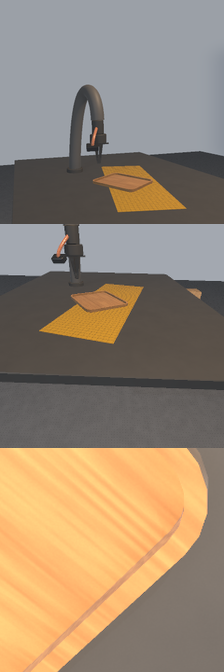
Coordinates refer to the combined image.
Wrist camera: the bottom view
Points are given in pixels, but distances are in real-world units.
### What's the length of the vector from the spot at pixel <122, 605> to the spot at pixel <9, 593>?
1.7 in

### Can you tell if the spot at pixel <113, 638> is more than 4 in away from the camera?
Yes

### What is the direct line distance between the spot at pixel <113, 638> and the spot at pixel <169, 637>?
0.8 in

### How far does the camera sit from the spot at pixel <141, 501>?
6.8 in

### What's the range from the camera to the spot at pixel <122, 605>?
7.1 in

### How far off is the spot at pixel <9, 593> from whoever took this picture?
7.8 in

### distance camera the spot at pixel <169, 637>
7.8 in

